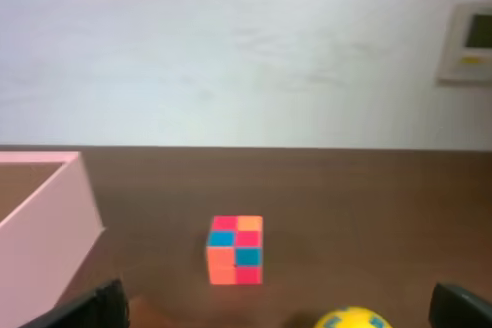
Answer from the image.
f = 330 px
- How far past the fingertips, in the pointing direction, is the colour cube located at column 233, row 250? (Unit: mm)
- 178mm
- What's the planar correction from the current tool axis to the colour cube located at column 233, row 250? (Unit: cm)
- left: 5cm and down: 12cm
